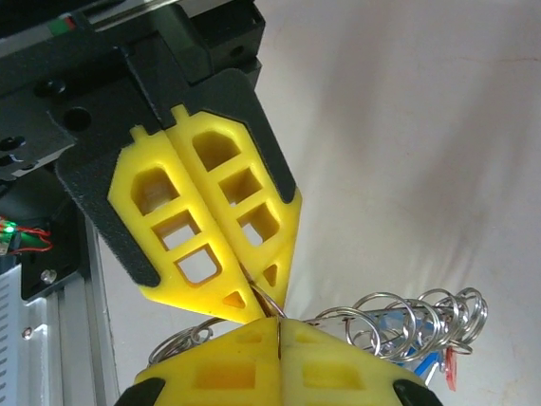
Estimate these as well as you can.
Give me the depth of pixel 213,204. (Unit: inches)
3.9
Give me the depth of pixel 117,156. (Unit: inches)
3.5
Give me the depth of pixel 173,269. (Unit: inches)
3.8
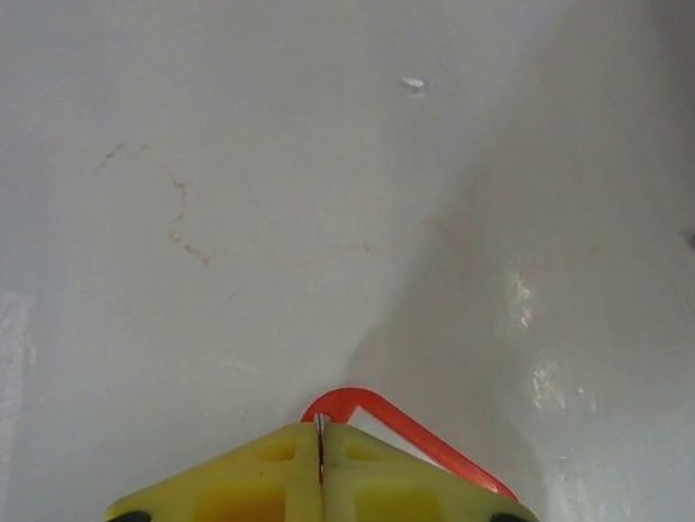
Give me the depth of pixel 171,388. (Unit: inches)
4.2
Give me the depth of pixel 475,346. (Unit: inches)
4.8
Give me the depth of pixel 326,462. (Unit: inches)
3.0
